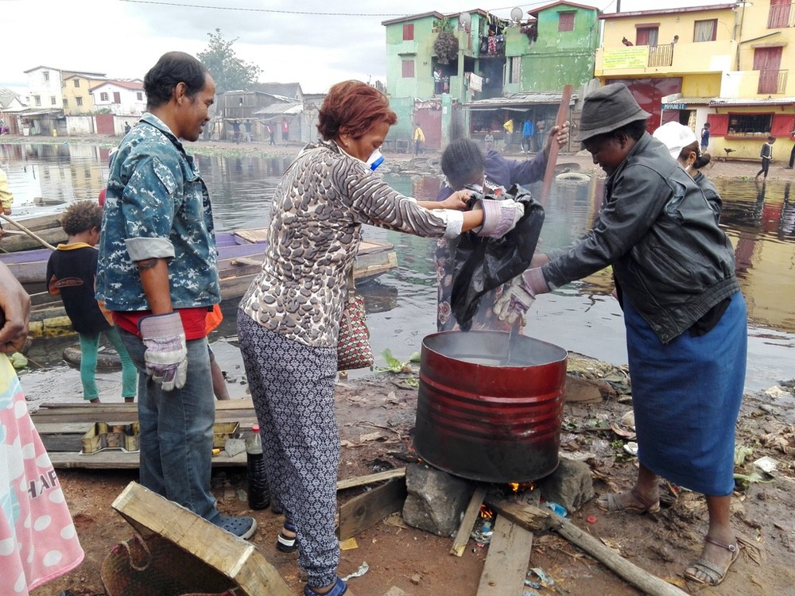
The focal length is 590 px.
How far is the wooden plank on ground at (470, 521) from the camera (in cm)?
315.4
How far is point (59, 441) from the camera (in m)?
3.857
